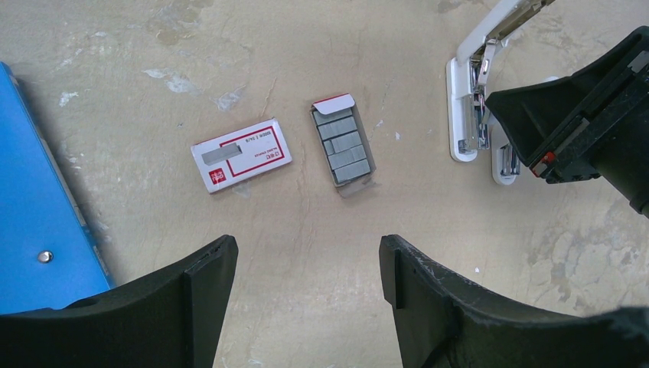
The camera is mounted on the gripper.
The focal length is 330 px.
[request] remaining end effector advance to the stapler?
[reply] 0.185 m
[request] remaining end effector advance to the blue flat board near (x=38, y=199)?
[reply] 0.049 m
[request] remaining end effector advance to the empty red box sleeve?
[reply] 0.104 m
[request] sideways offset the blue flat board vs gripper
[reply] Left: 0.173 m
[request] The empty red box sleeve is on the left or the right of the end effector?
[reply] Left
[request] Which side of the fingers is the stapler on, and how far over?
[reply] Right: 0.139 m
